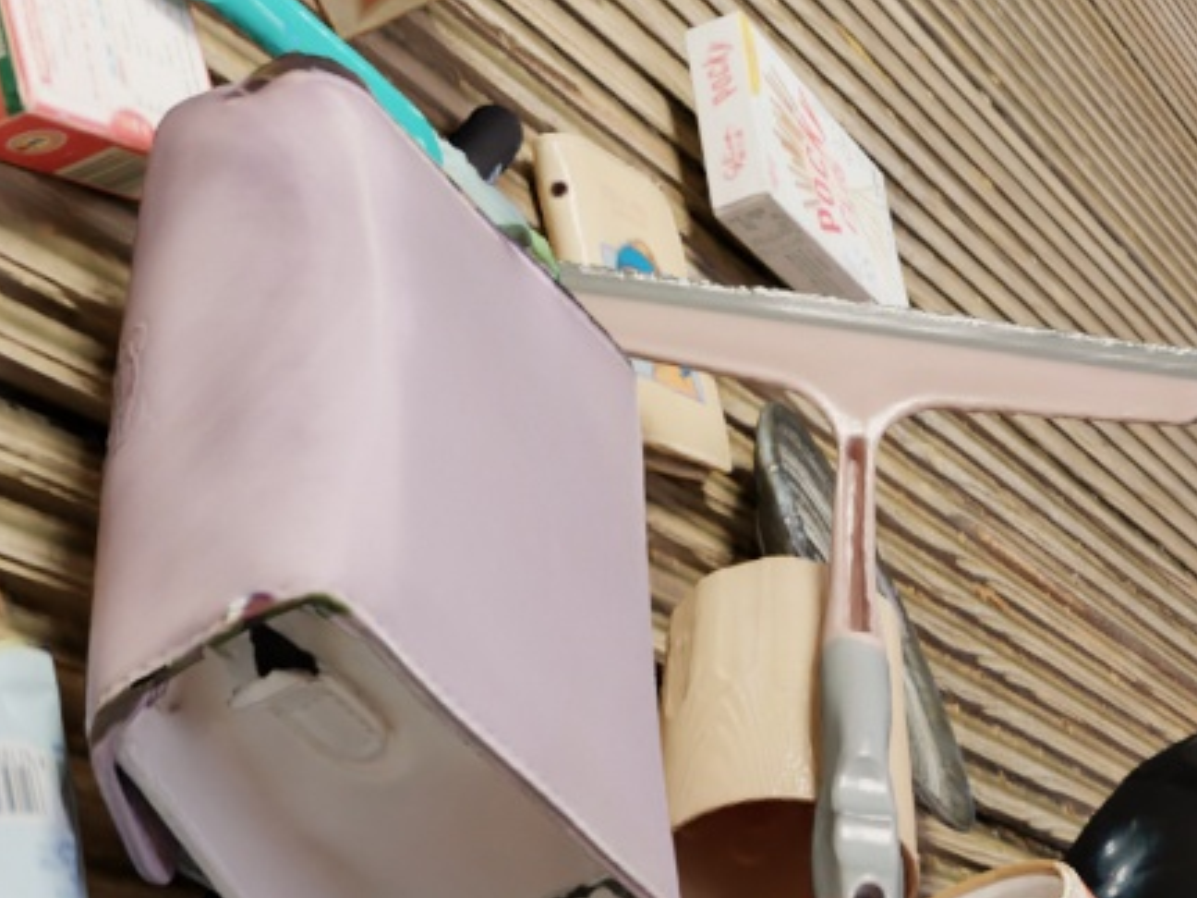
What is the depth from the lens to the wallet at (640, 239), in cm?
89.2
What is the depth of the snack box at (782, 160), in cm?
105.0
